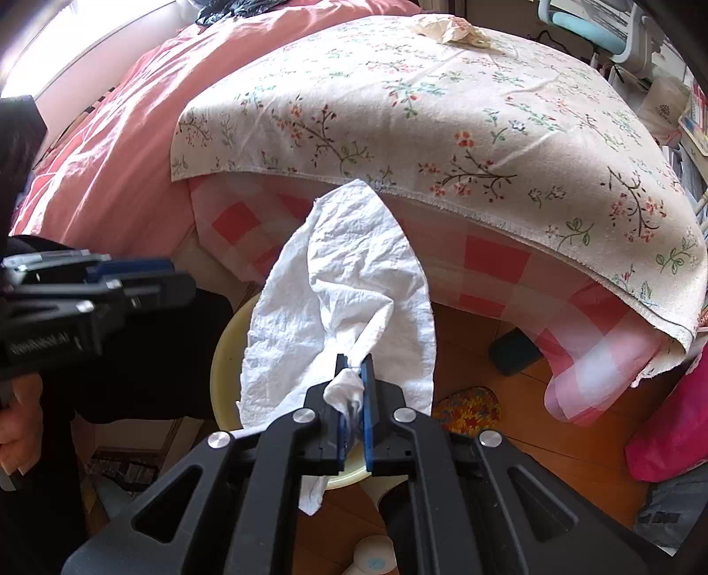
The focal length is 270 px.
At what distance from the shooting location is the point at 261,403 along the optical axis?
13.9cm

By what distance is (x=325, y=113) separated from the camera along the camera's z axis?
0.500 feet

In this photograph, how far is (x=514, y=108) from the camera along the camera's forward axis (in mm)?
118

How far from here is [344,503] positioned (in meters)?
0.396

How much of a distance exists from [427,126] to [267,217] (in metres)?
0.280

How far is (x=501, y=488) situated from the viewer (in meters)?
0.045

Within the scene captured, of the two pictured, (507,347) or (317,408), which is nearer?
(317,408)

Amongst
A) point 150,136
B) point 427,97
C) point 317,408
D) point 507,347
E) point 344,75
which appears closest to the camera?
point 317,408

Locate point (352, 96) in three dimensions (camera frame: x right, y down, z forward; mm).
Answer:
(-1, -130, 141)

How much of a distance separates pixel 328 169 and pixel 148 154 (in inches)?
8.72

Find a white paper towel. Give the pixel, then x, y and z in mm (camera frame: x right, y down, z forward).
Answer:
[345,292], at (-4, -2, 124)

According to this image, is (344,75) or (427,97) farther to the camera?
(344,75)

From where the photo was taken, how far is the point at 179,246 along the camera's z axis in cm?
30.6

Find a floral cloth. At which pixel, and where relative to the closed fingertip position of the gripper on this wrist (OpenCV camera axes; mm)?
(443, 110), offset (50, -143, -6)

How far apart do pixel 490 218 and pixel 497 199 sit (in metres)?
0.016

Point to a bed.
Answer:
(110, 146)

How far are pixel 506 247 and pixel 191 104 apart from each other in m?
0.348

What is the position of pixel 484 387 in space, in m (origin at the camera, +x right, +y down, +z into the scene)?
(0.227, 0.157, 0.419)

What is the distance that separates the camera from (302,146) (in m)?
0.185

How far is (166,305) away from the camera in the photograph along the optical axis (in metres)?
0.116
